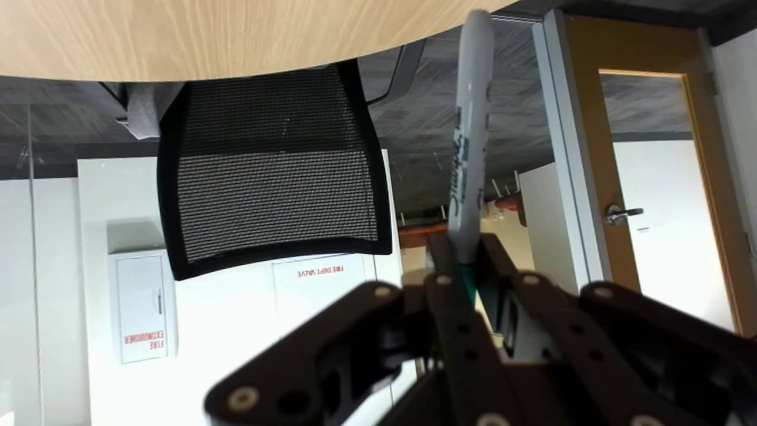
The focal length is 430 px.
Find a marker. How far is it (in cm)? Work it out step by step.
Location: (476, 37)
Edge pixels: (454, 136), (487, 138)
Size in pixels = √((487 - 454)² + (138 - 136)²) = 33 px
True size ≈ 1.1 cm
Depth = focal length × true size / size in pixels = 430 × 1.1 / 33 = 14.3 cm
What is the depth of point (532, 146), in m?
4.110
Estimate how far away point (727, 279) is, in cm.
205.9
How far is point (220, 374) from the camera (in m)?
2.647
